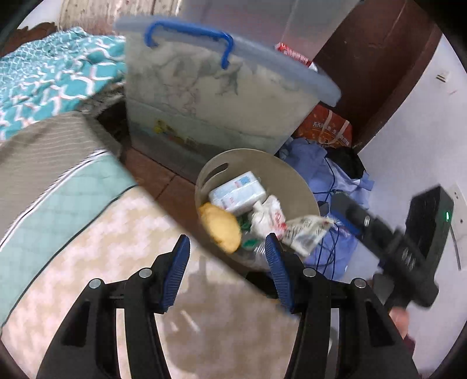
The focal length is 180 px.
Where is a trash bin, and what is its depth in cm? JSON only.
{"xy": [295, 187], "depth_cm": 31.8}
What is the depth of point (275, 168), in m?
0.324
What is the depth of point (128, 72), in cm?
27.1
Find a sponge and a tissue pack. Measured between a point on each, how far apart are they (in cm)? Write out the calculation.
Sponge: at (222, 227), depth ≈ 24.9 cm
Tissue pack: at (238, 192), depth ≈ 30.6 cm
Offset across the image ≈ 5.6 cm
Depth offset = 30.6 - 24.9 = 5.7 cm
Total distance = sqrt(offset across the image^2 + depth offset^2) = sqrt(5.6^2 + 5.7^2) = 8.0 cm
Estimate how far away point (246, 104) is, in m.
0.252
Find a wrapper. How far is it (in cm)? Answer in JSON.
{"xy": [306, 230], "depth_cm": 25.1}
